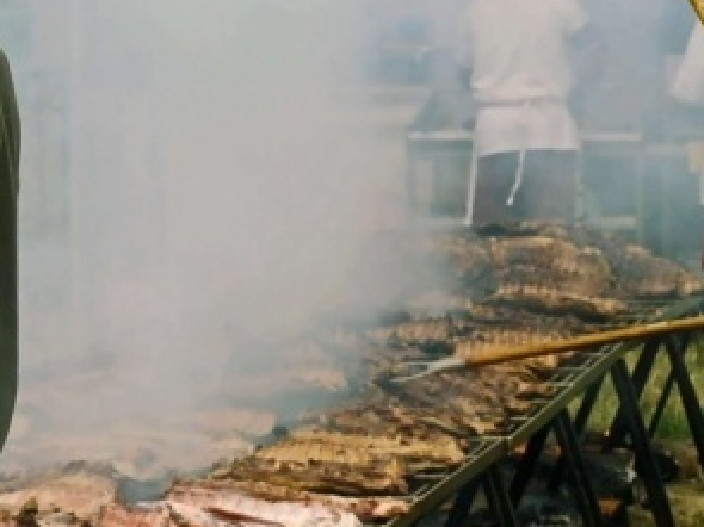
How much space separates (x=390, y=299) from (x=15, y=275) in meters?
5.45

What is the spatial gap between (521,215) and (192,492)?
617 centimetres

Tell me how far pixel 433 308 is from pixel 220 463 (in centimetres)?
246

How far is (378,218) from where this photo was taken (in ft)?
28.6

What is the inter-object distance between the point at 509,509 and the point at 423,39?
18.4 feet

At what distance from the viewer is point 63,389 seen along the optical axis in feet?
19.3

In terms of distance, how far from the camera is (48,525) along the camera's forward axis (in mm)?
4471

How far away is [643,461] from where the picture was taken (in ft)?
27.7

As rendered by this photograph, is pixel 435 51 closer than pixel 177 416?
No

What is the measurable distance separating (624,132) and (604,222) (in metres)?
0.63

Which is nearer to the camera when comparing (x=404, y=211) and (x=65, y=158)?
(x=65, y=158)

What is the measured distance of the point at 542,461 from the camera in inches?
348

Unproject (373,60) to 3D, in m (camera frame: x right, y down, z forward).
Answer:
(0.10, -0.94, 10.03)

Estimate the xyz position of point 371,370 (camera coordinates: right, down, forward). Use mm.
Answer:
(56, 317, 6456)

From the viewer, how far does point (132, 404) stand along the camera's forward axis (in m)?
5.86

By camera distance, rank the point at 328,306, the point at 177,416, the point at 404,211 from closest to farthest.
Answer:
the point at 177,416
the point at 328,306
the point at 404,211

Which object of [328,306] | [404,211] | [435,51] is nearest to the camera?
[328,306]

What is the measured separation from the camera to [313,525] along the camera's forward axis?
4.47m

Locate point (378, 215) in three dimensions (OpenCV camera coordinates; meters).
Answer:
(0.10, -0.19, 8.73)

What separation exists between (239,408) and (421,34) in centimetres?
622

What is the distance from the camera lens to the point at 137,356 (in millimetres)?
6292

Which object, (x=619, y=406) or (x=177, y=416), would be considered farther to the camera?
(x=619, y=406)

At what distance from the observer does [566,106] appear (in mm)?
10752
